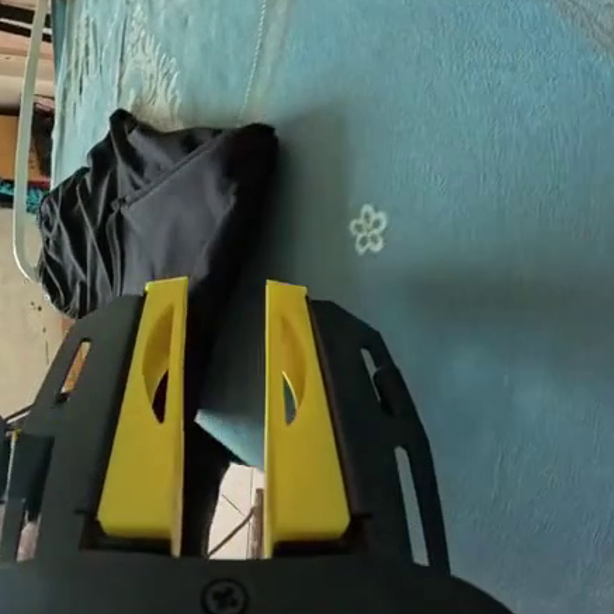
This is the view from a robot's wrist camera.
Which has the larger depth value, the point at column 537, row 276 or the point at column 409, row 357?
Of the point at column 537, row 276 and the point at column 409, row 357, the more remote from the camera is the point at column 409, row 357.
Of the point at column 548, row 257 and the point at column 425, row 308, which sits deeper in the scene?
In this photo, of the point at column 548, row 257 and the point at column 425, row 308, the more distant one is the point at column 425, row 308.
Between the point at column 417, row 326 and the point at column 537, row 276, what's the distance, in cm?
Between the point at column 417, row 326 and the point at column 537, row 276, the distance is 7.2 cm.
Of the two, the point at column 493, row 545 and the point at column 342, row 252, which is closest to the camera?
Of the point at column 493, row 545 and the point at column 342, row 252, the shallower in depth is the point at column 493, row 545.
Estimate depth: the point at column 417, row 326. Use cm.
The point at column 417, row 326 sits 22.1 cm from the camera.
Can you measure the point at column 409, row 357 to the point at column 342, row 252, in cm?
The distance of the point at column 409, row 357 from the point at column 342, row 252 is about 8.0 cm.
distance the point at column 493, row 545 and the point at column 548, row 257
Use cm.
As the crow flies, the point at column 493, row 545 to the point at column 548, row 257 is 14.8 cm.
